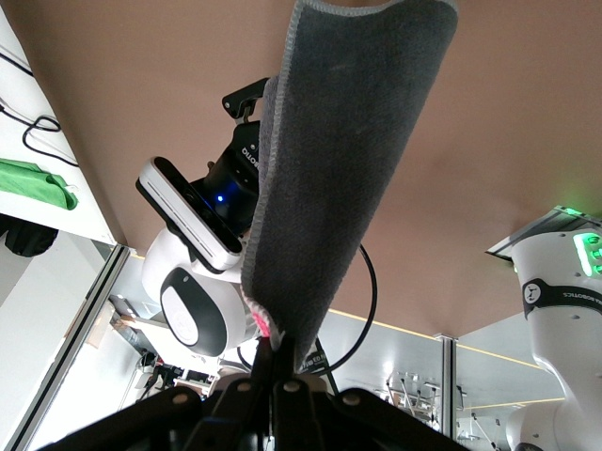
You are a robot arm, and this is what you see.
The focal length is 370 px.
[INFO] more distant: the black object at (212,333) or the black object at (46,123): The black object at (46,123).
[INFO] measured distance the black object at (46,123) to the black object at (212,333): 631 mm.
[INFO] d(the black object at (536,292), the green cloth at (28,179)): 1139 mm.
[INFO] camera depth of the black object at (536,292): 620 mm.
